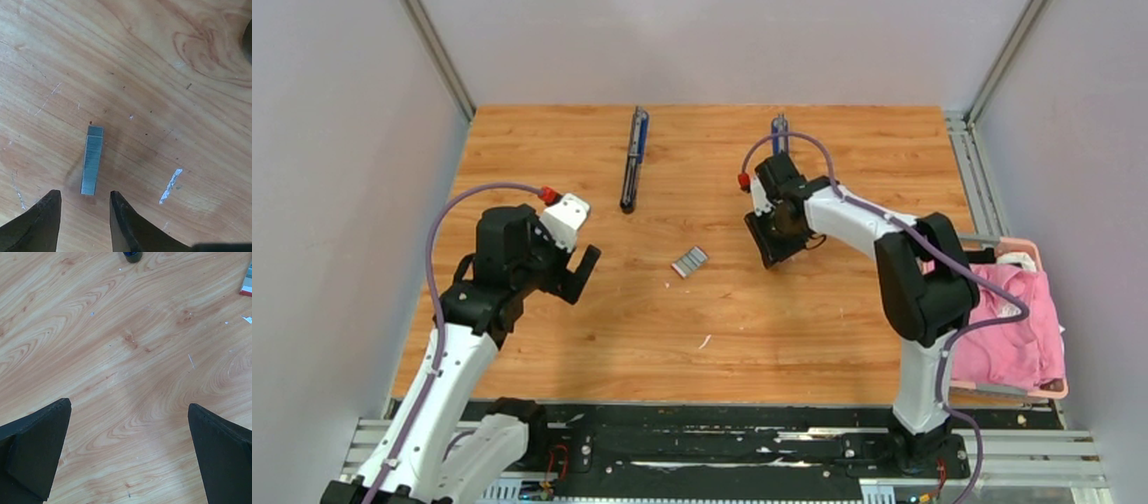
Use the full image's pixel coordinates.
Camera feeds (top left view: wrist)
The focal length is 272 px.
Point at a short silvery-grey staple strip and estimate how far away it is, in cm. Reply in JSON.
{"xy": [92, 160], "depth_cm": 13.6}
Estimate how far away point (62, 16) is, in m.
0.116
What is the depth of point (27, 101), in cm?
13.5
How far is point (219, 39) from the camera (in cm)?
11.6
